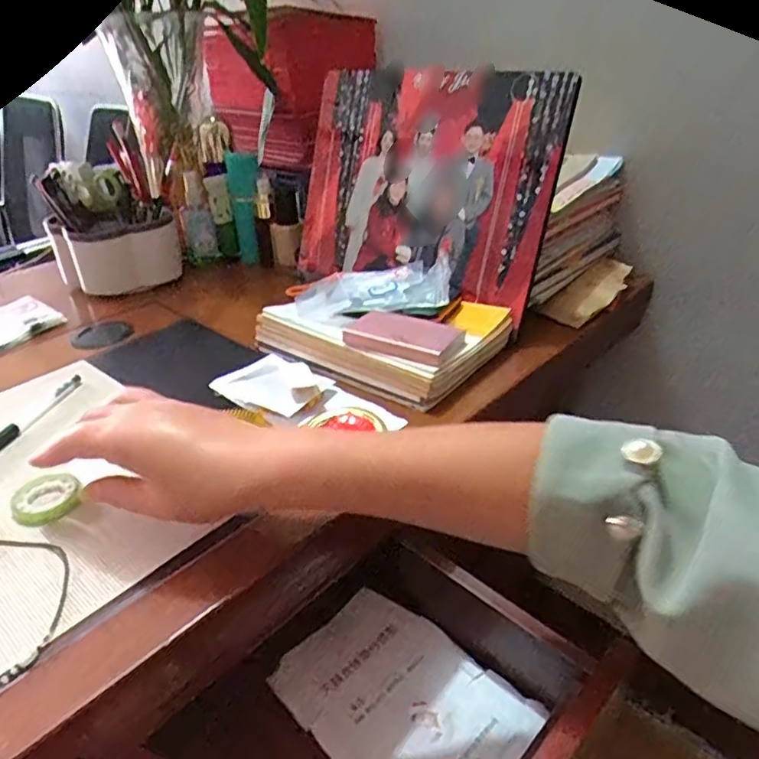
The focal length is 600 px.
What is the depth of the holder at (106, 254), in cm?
74.8
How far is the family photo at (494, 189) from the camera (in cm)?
61.5
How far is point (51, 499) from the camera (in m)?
0.408
